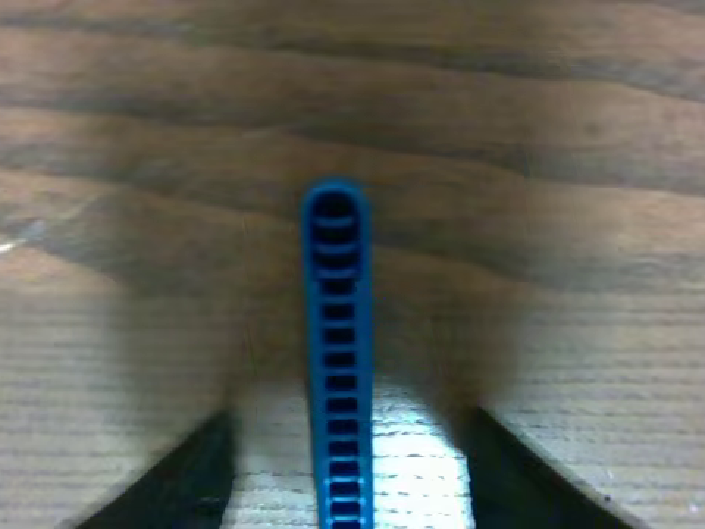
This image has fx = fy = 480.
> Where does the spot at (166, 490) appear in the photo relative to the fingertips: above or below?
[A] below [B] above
A
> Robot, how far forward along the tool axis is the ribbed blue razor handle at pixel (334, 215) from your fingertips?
9mm
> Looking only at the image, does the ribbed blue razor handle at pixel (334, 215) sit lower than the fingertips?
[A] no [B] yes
A
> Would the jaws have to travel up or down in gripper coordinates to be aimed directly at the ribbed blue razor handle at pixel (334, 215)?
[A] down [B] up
B
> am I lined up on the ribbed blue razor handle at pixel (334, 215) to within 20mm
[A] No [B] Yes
A
